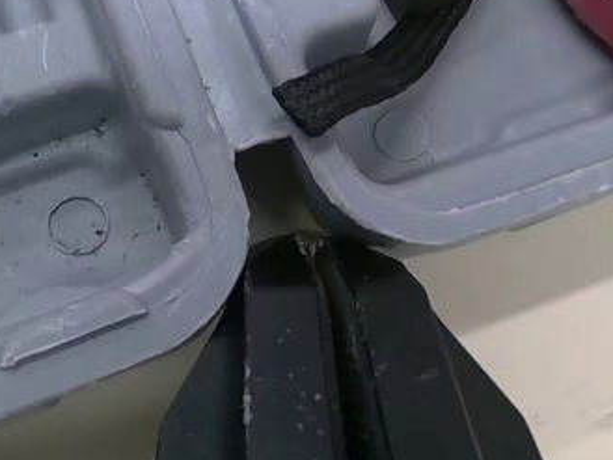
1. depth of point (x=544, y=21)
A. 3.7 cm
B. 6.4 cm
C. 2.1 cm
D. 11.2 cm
D.
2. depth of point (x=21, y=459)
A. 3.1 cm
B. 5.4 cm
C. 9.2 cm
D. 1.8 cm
C.
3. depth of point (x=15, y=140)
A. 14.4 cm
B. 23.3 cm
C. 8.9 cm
C.
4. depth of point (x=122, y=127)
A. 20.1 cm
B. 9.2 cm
B.
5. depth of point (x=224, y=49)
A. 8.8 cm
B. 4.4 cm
A.
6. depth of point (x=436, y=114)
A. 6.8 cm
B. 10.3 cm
B.
